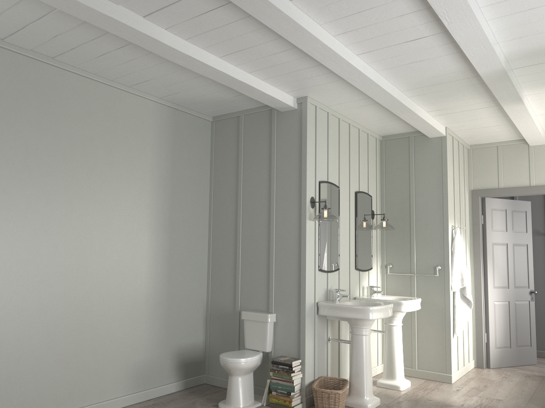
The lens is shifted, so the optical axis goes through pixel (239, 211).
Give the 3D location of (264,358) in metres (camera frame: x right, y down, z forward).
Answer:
(0.23, 1.37, 4.37)

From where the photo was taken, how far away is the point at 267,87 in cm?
401

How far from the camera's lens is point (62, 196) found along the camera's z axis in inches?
143

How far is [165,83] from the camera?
4.08m

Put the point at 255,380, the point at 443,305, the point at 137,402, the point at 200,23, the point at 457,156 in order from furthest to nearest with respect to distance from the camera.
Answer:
the point at 457,156 → the point at 443,305 → the point at 255,380 → the point at 137,402 → the point at 200,23

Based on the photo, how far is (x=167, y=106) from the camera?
455 cm

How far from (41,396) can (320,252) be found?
2583 mm

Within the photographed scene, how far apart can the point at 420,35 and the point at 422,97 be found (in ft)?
4.19

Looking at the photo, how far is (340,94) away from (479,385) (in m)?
3.37

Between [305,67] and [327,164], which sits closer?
[305,67]

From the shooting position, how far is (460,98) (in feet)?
14.1

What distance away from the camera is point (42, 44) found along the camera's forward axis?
3.38 metres

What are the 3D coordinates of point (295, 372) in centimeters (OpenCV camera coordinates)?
(48, 138, 401)

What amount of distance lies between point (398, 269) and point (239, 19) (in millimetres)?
3624

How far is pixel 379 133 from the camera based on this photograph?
5566 mm

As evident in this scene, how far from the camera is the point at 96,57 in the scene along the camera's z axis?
3.56 metres

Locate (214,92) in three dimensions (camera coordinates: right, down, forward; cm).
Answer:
(-23, -108, 426)

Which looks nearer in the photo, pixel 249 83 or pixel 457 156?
pixel 249 83

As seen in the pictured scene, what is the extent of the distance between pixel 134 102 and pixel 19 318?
2.06 metres

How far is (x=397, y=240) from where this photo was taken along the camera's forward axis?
5.48 metres

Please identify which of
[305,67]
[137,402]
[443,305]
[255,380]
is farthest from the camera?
[443,305]

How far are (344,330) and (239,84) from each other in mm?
2638

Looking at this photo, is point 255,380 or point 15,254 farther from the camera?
point 255,380
